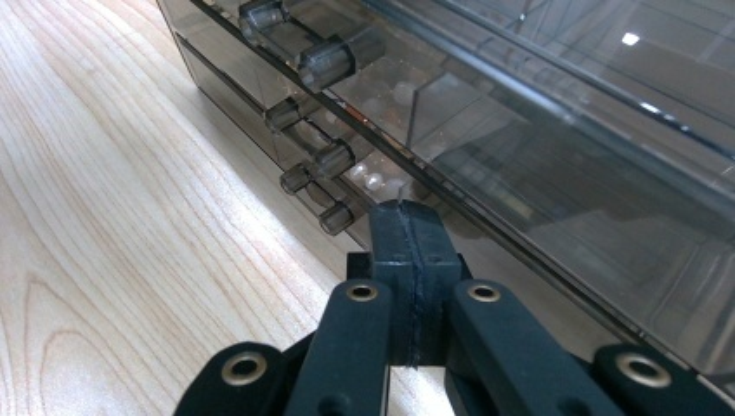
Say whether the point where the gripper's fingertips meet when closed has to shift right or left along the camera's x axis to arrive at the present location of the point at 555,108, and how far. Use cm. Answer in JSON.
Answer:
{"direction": "right", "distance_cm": 1.8}

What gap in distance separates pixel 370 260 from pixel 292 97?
0.210 feet

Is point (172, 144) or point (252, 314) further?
point (172, 144)

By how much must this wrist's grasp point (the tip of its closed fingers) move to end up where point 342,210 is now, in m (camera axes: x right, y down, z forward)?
(-0.017, -0.008, 0.021)

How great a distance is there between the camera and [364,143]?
10.5 cm

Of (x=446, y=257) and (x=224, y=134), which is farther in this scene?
(x=224, y=134)

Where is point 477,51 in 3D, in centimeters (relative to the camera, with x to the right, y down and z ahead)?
(1.8, -2.6, 6.2)

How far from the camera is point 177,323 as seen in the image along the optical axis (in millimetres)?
143

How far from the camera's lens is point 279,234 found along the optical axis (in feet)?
0.530

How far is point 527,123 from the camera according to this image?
62 millimetres

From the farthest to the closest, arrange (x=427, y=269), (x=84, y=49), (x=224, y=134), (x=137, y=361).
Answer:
(x=84, y=49)
(x=224, y=134)
(x=137, y=361)
(x=427, y=269)

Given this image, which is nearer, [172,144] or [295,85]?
[295,85]

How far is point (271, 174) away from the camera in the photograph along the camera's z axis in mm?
178

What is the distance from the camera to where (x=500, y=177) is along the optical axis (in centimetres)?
7.5

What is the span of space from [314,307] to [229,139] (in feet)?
0.327

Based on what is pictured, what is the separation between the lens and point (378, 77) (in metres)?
0.085

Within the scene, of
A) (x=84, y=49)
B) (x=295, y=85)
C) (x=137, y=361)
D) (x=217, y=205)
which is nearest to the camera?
(x=295, y=85)

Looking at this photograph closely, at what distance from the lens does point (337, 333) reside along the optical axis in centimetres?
6.2

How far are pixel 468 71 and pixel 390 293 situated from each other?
1.68 inches

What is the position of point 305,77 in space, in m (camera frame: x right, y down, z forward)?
(-0.014, -0.030, 0.085)

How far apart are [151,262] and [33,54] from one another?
0.181 meters

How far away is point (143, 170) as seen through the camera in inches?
7.15

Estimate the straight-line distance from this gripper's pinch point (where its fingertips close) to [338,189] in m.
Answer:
0.030

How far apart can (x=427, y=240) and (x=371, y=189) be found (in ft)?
0.079

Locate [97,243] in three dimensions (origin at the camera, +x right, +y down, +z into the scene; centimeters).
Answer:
(-11.6, 1.5, 16.1)

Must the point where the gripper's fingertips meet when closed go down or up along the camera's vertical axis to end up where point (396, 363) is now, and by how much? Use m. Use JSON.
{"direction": "down", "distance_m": 0.026}

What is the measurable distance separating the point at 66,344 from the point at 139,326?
0.086 feet
